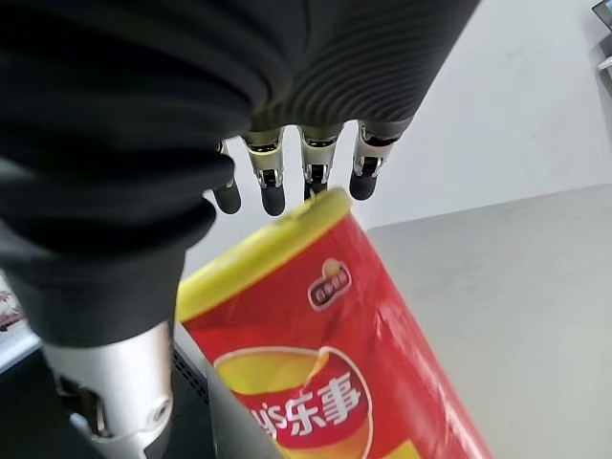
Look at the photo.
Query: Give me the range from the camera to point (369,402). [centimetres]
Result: That's 9.2 cm.
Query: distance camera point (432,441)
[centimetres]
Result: The depth is 10.0 cm.
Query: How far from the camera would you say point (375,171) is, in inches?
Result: Close to 5.7 in.
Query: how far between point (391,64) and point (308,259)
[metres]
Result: I'd say 0.051 m.
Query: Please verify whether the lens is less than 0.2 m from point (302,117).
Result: Yes
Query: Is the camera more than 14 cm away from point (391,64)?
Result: No
